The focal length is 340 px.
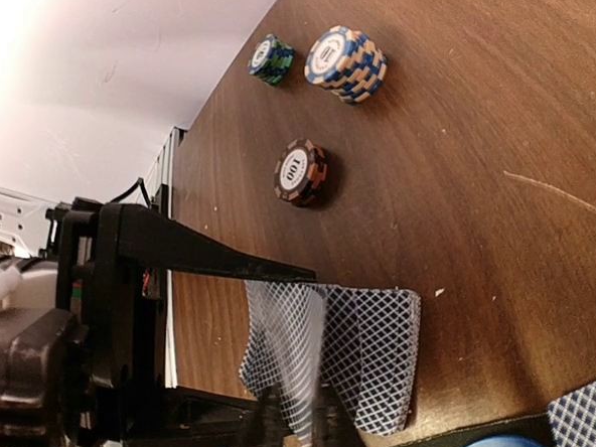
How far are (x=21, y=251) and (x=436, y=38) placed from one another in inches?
17.10

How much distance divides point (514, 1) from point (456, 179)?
0.097m

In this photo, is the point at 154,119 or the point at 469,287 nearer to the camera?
the point at 469,287

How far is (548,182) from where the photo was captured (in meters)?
0.101

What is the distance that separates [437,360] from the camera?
12.1cm

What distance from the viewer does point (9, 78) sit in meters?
0.372

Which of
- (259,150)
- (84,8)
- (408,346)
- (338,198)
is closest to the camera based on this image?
(408,346)

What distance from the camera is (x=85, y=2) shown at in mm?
328

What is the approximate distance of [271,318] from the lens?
139 millimetres

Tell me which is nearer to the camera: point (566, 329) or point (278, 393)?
point (566, 329)

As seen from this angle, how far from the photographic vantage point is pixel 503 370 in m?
0.099

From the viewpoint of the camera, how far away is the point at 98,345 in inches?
4.11

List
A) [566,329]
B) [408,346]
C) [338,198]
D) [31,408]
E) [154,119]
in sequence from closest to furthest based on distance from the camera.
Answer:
[31,408]
[566,329]
[408,346]
[338,198]
[154,119]

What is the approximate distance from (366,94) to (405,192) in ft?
0.226

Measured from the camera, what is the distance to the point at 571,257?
0.089m

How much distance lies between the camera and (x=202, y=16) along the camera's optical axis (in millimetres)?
392

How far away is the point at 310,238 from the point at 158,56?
1.307ft

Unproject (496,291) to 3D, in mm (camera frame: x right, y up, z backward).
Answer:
(73, -25, -109)

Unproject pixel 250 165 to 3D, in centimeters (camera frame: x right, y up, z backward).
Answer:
(-4.0, 4.9, -28.2)

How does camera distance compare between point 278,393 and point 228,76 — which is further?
point 228,76

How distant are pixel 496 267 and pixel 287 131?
18.0 cm

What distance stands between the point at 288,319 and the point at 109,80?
49.3 cm

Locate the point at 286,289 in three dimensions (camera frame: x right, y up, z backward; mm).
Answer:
(-5, -26, -134)
